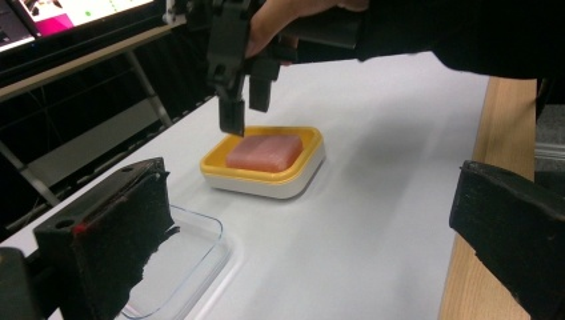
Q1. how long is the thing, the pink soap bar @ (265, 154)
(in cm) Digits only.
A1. 7.9

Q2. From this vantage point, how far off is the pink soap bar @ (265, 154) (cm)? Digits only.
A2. 30.2

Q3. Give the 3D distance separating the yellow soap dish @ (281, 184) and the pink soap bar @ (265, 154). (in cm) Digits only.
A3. 4.1

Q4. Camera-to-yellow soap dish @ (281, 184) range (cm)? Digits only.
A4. 27.9

